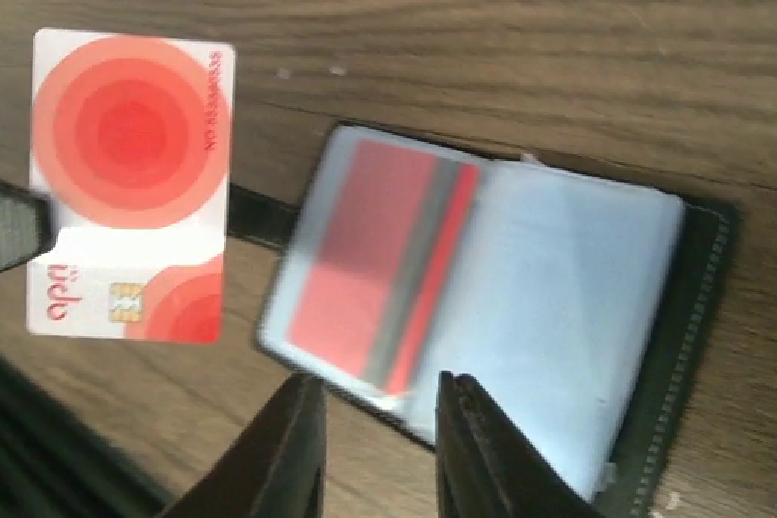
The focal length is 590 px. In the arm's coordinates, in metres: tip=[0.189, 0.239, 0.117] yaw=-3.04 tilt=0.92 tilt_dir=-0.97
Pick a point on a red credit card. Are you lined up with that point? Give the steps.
Red credit card: pixel (376, 280)
Where the gripper would land if it went straight down: (555, 407)
Error right in the picture: about -0.062 m
Error up in the picture: about 0.044 m
Picture right, in the arm's axes = (cos(yaw), sin(yaw)) = (cos(-3.04), sin(-3.04)) = (-0.995, -0.101)
Picture up, in the arm's axes = (-sin(yaw), cos(yaw)) = (0.101, -0.995)
Move = error right * picture right + error up * picture up = -0.062 * (-0.995, -0.101) + 0.044 * (0.101, -0.995) = (0.066, -0.038) m
New position = tip + move = (0.189, 0.239) + (0.066, -0.038) = (0.255, 0.201) m
Length of the move = sqrt(0.066^2 + (-0.038)^2) = 0.076 m
Lined up (within 0.02 m)? 0.076 >= 0.02, so no
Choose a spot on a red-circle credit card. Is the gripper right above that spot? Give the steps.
Red-circle credit card: pixel (129, 109)
Where the gripper would land if it went straight down: (555, 407)
Error right in the picture: about -0.082 m
Error up in the picture: about 0.077 m
Picture right, in the arm's axes = (cos(yaw), sin(yaw)) = (cos(-3.04), sin(-3.04)) = (-0.995, -0.101)
Picture up, in the arm's axes = (-sin(yaw), cos(yaw)) = (0.101, -0.995)
Move = error right * picture right + error up * picture up = -0.082 * (-0.995, -0.101) + 0.077 * (0.101, -0.995) = (0.089, -0.068) m
New position = tip + move = (0.189, 0.239) + (0.089, -0.068) = (0.278, 0.171) m
Length of the move = sqrt(0.089^2 + (-0.068)^2) = 0.112 m
Lined up (within 0.02 m)? 0.112 >= 0.02, so no
